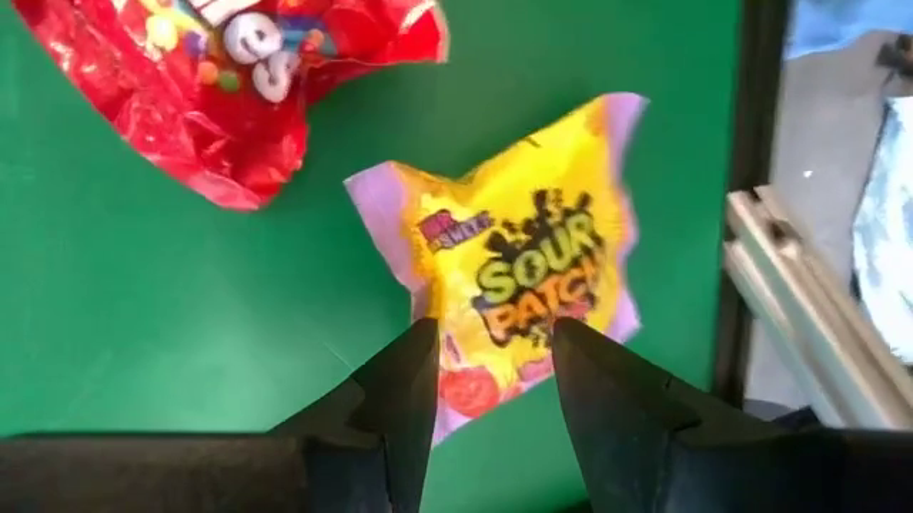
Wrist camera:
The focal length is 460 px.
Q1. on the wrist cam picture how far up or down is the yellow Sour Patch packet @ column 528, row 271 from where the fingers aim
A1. Just 1.5cm up.

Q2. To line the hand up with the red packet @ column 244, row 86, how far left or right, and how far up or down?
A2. Approximately 5.2cm left and 5.7cm up.

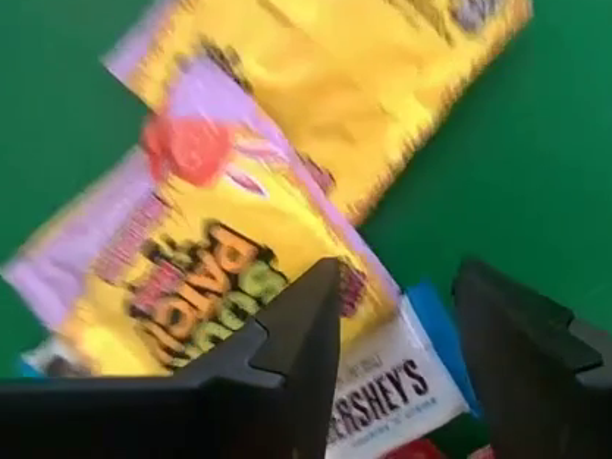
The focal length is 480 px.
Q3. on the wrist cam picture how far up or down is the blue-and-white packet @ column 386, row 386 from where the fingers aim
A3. Just 2.4cm down.

